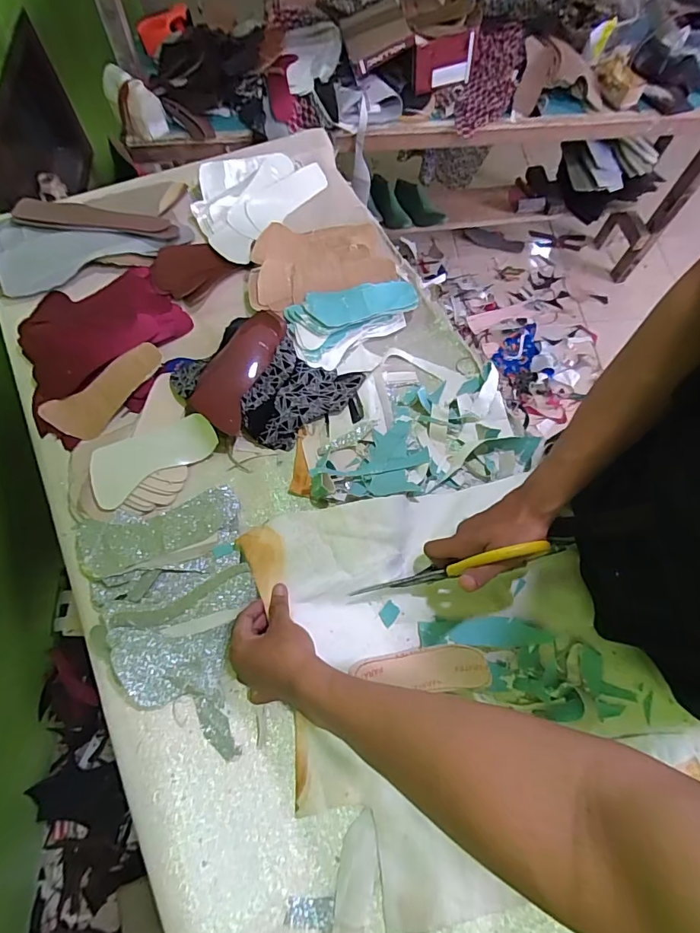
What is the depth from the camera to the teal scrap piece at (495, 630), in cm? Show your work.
Edge pixels: (419, 635), (556, 636)
True span across the view ≈ 15.7 cm
Span in the image = √((556 - 419)² + (636 - 635)²) = 137 px
Focal length ≈ 460 px
Depth = focal length · true span / span in the image = 460 · 15.7 / 137 = 52.7 cm
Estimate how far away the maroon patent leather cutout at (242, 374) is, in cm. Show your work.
Edge pixels: (268, 312), (215, 429)
True span across the view ≈ 17.7 cm
Span in the image = √((268 - 215)² + (429 - 312)²) = 128 px
Depth = focal length · true span / span in the image = 460 · 17.7 / 128 = 63.6 cm
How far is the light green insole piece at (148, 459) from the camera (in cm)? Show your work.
Edge pixels: (92, 491), (211, 425)
True span across the view ≈ 17.2 cm
Span in the image = √((211 - 92)² + (491 - 425)²) = 136 px
Depth = focal length · true span / span in the image = 460 · 17.2 / 136 = 58.2 cm
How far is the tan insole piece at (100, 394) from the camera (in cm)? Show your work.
Edge pixels: (48, 425), (162, 356)
True span across the view ≈ 18.2 cm
Span in the image = √((162 - 48)² + (425 - 356)²) = 133 px
Depth = focal length · true span / span in the image = 460 · 18.2 / 133 = 62.9 cm
